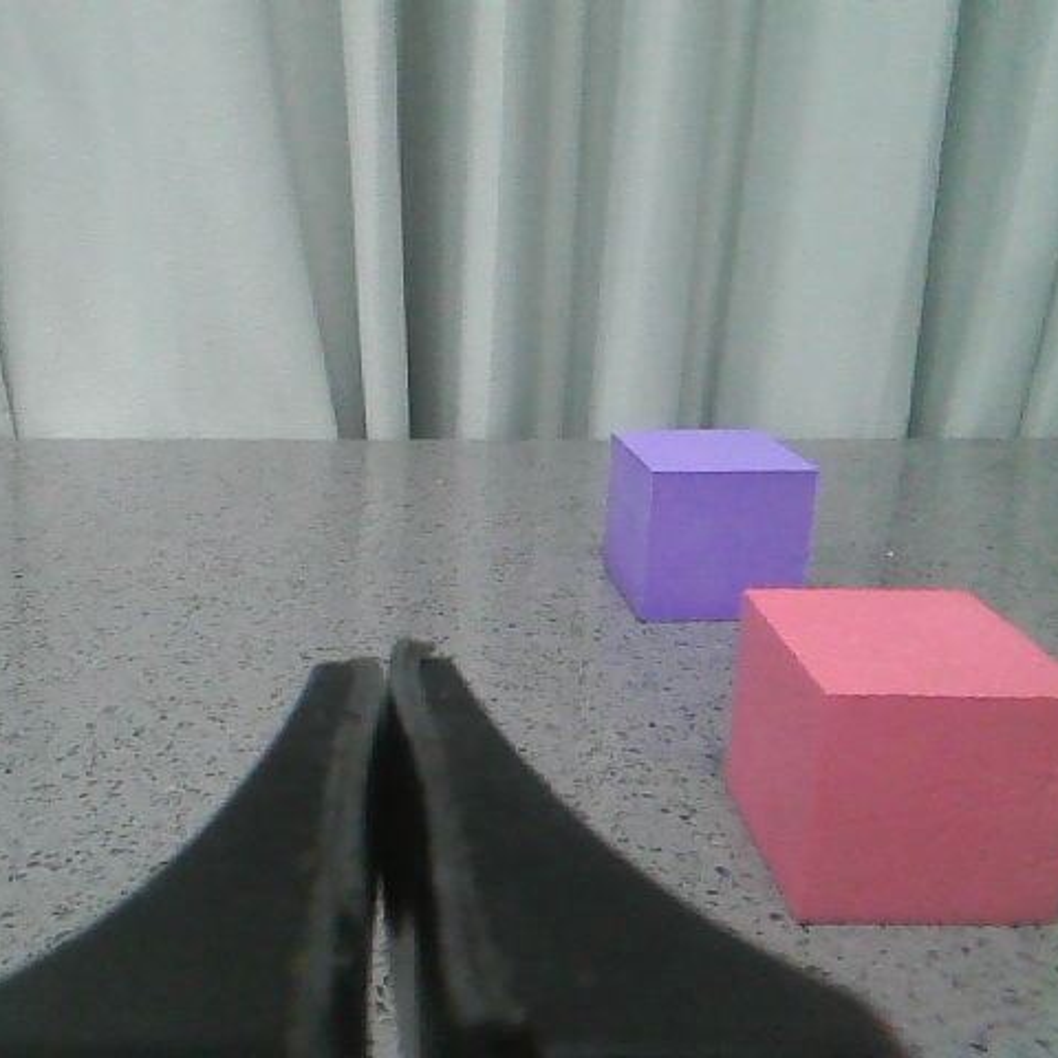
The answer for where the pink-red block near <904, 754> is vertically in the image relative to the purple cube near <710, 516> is down.
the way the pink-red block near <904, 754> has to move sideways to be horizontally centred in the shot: left.
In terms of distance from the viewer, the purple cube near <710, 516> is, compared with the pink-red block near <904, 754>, farther.
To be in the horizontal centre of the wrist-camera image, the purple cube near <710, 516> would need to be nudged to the left.
